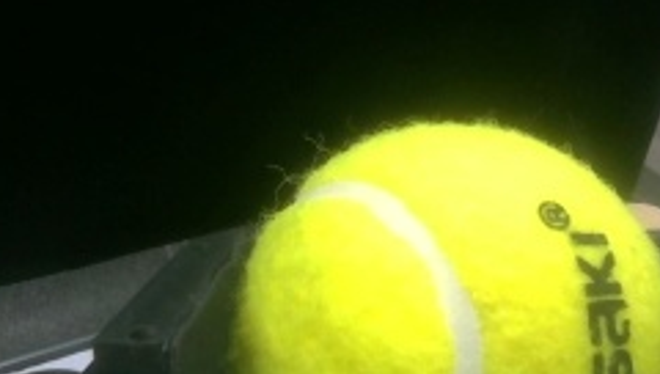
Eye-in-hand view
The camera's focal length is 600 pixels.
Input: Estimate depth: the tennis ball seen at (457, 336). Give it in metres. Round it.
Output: It's 0.06 m away.
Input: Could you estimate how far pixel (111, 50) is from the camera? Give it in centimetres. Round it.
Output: Maybe 95 cm.
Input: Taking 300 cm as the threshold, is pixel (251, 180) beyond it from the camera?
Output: no
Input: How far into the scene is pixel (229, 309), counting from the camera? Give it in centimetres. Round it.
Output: I'd say 8 cm.
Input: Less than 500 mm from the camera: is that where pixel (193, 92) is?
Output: no
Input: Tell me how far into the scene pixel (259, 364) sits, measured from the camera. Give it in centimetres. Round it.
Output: 8 cm, roughly.
